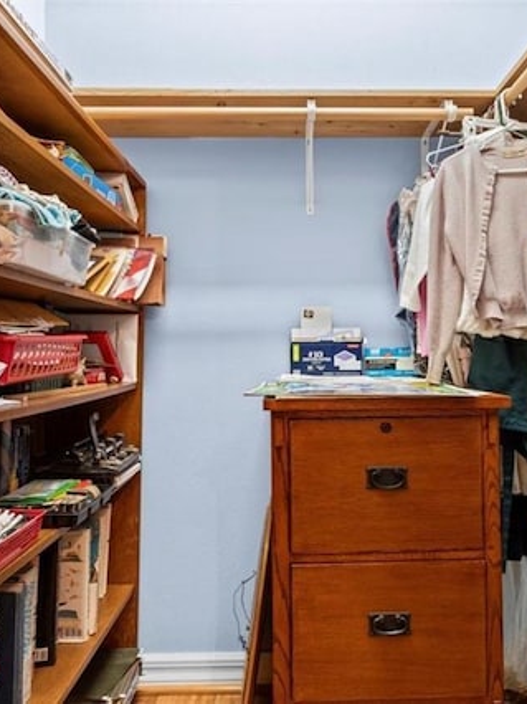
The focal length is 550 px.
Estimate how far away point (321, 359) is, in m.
1.740
